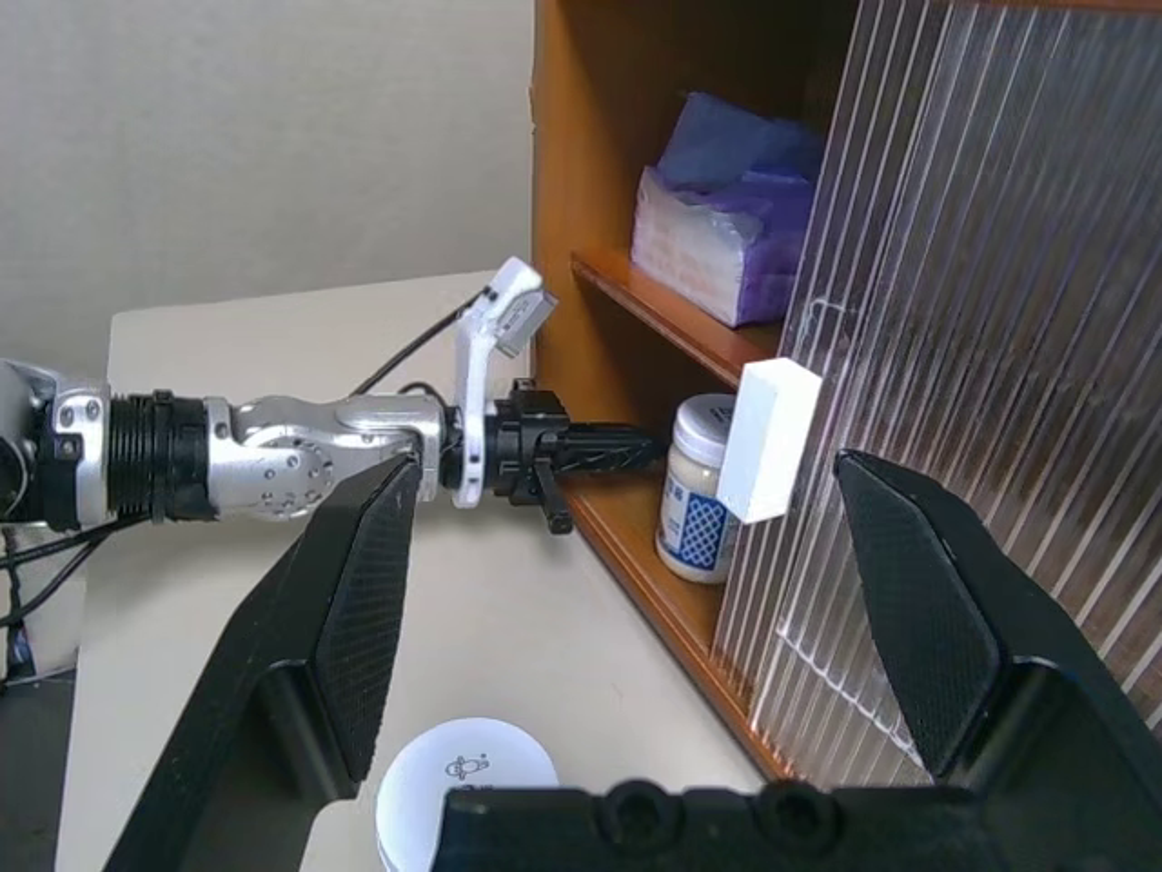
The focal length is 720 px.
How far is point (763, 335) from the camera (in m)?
0.31
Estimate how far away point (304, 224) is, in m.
0.99
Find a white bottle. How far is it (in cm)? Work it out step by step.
Pixel: (696, 531)
Opposite edges: (690, 581), (717, 396)
Apparent size = sqrt((717 - 690)^2 + (581 - 396)^2) = 187 px
True size: about 9.6 cm
Depth = focal length * true size / apparent size = 720 * 9.6 / 187 = 37.0 cm
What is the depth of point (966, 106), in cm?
16.9
